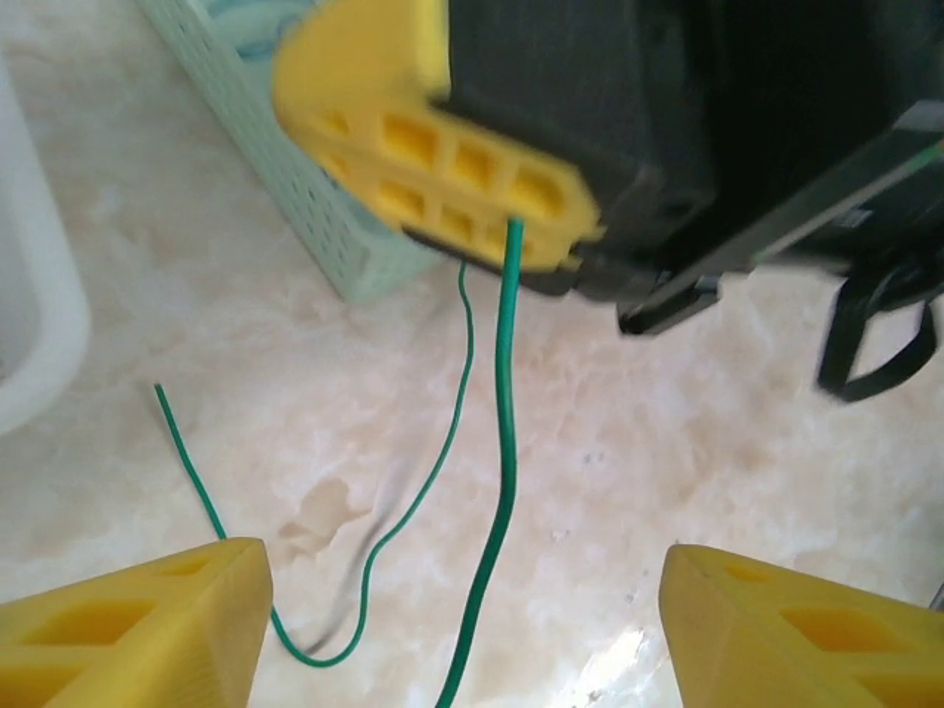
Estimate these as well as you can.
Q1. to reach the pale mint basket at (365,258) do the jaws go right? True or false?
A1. False

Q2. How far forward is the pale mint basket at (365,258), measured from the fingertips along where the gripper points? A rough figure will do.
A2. Estimated 8 inches.

